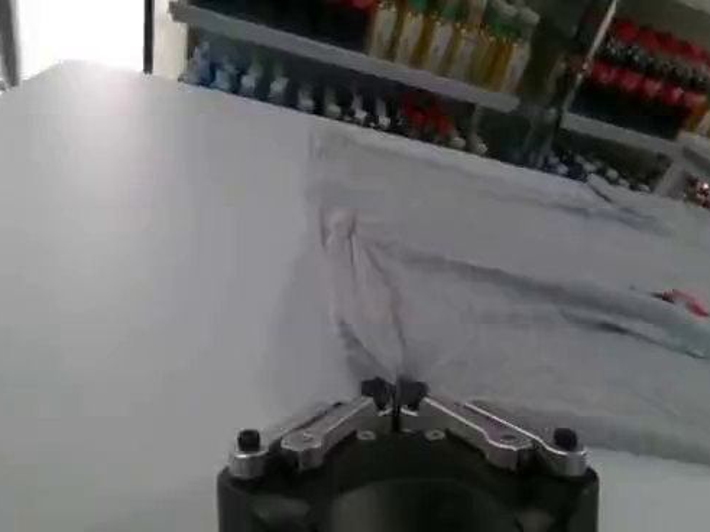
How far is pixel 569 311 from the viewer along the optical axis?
326 millimetres

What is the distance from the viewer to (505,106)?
1.27 meters

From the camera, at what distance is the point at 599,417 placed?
24.3 centimetres

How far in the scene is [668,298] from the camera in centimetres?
39.3

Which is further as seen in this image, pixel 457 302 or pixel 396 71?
pixel 396 71

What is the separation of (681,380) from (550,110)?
1044mm

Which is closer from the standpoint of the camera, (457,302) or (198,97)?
(457,302)

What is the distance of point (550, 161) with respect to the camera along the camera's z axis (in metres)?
1.44

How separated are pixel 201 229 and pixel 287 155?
0.15 m

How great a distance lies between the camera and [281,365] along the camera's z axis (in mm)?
227

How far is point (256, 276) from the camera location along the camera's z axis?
0.28m

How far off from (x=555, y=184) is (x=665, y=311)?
0.26 m

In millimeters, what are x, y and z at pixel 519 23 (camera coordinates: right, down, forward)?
(412, -605, 1187)

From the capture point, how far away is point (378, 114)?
51.45 inches

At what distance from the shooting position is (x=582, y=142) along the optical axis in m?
1.53

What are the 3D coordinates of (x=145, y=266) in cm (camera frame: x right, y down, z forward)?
(-11.3, 0.1, 25.9)

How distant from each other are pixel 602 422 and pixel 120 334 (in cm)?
24.0

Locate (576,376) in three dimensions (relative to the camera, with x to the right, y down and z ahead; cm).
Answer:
(13.0, 6.5, 27.6)

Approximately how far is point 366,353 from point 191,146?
243 mm

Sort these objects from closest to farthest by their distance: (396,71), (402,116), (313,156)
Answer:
(313,156) < (396,71) < (402,116)

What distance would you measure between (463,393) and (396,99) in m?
1.28

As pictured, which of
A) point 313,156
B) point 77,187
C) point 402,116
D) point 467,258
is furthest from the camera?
point 402,116
